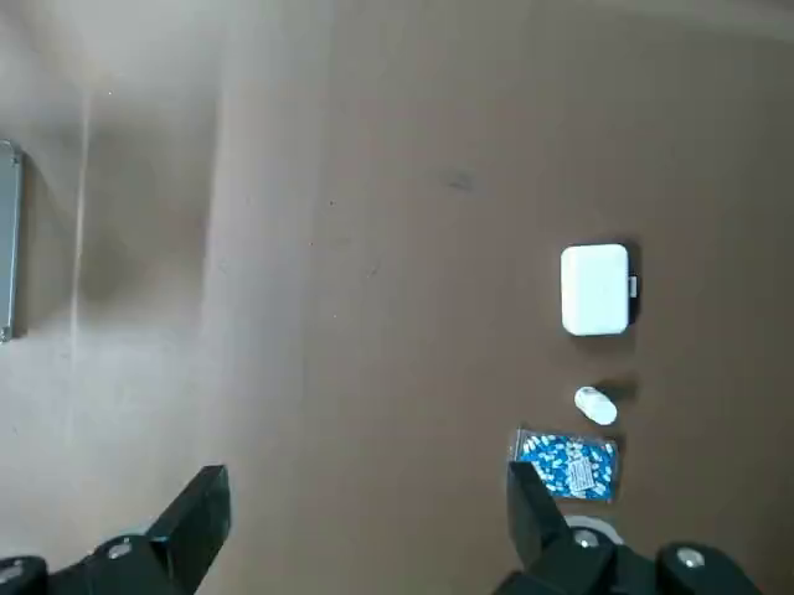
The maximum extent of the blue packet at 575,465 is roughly 136 millimetres.
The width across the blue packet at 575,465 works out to 84 millimetres.
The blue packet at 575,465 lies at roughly 623 millimetres from the camera.
